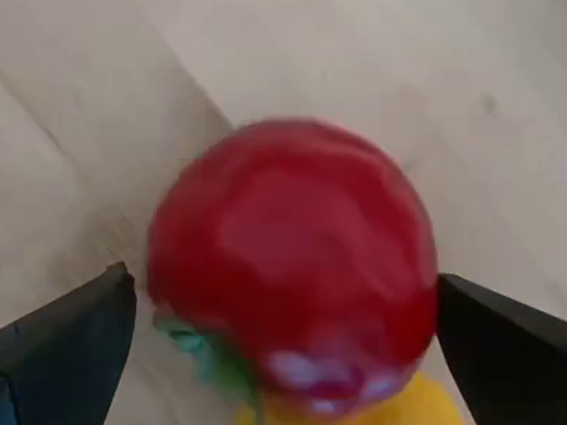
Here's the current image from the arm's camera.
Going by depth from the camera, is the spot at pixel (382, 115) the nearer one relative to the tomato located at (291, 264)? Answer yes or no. no
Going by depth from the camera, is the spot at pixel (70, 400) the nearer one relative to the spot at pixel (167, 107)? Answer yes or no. yes
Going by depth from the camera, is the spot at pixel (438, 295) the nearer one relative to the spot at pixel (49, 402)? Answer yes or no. no
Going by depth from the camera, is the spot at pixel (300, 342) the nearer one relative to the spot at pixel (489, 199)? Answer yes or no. yes
